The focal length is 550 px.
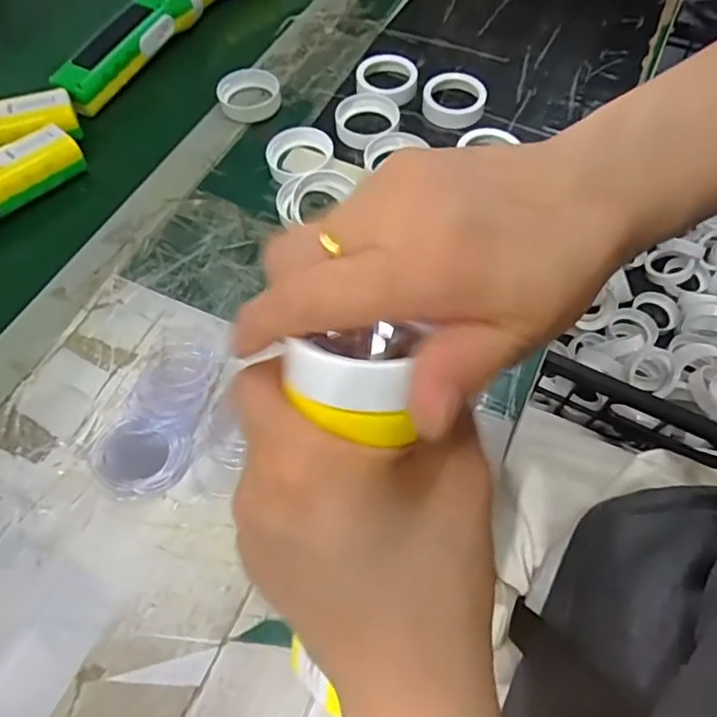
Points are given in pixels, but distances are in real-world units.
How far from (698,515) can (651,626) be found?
83mm

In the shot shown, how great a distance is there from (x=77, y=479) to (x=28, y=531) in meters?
0.04

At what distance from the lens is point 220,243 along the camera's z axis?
417 millimetres

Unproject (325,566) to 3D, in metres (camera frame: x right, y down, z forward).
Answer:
(-0.009, 0.057, 0.152)

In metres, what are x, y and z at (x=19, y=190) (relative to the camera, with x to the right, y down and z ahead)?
(-0.261, -0.129, 0.425)

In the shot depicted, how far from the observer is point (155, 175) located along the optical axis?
446mm

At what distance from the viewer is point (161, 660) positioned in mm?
286

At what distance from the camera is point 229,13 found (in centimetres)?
59.3

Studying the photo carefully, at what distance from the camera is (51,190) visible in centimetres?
44.5

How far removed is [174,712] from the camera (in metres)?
0.28

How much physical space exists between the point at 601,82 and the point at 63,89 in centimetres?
47.0

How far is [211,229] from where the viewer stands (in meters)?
0.42

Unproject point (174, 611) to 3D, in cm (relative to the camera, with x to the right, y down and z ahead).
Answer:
(-9.9, 13.6, 29.7)

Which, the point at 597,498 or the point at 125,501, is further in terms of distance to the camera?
the point at 597,498

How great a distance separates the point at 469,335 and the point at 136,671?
10.08 inches

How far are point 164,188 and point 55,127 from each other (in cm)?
9.9

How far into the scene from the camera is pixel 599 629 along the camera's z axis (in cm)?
31.3

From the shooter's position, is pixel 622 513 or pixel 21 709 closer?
pixel 21 709

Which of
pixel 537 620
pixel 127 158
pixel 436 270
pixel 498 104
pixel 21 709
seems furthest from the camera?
pixel 127 158

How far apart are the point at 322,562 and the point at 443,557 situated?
33 mm

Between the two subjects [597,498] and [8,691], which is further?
[597,498]

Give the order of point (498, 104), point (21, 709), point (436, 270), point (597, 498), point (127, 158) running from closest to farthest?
point (436, 270)
point (21, 709)
point (597, 498)
point (498, 104)
point (127, 158)

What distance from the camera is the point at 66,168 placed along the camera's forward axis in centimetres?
43.8
